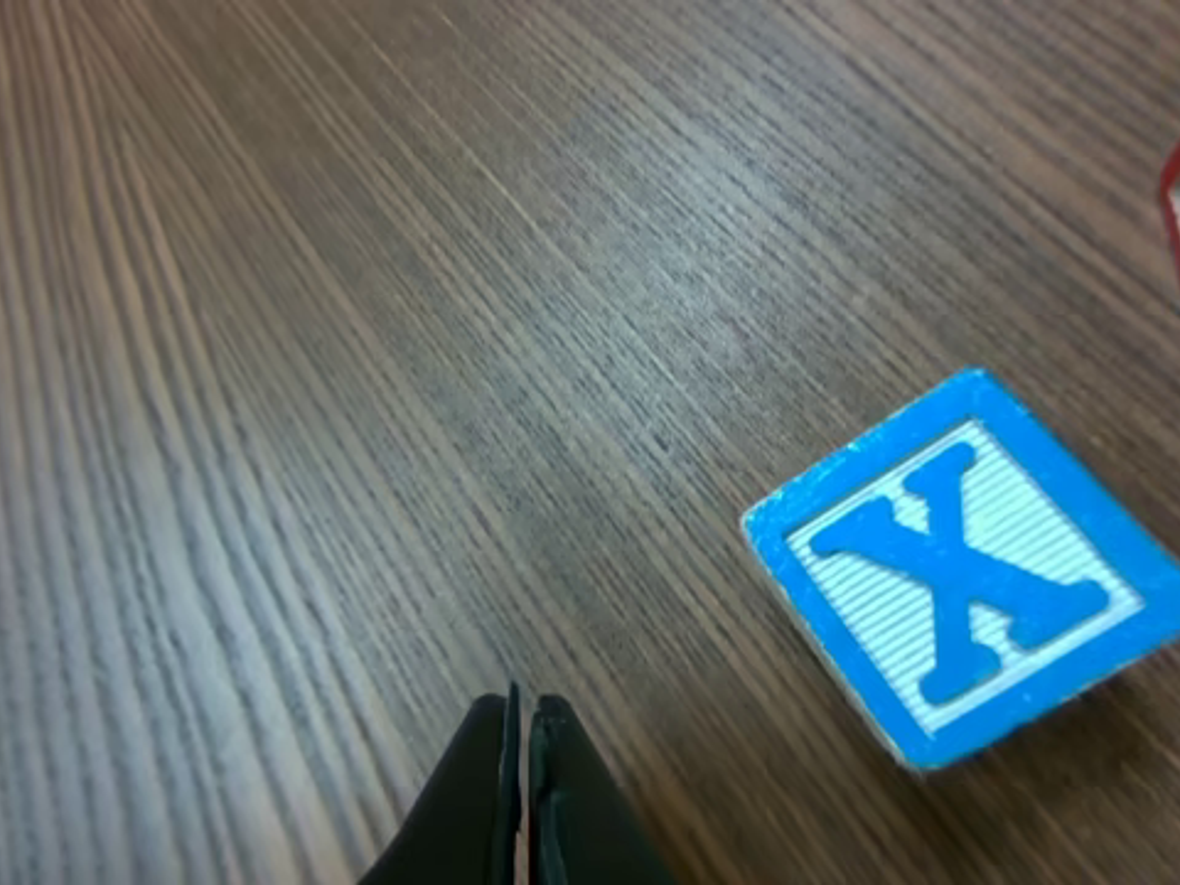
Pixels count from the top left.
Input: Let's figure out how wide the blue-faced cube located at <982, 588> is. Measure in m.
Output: 0.030 m
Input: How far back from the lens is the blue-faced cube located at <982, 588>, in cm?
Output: 7.5 cm
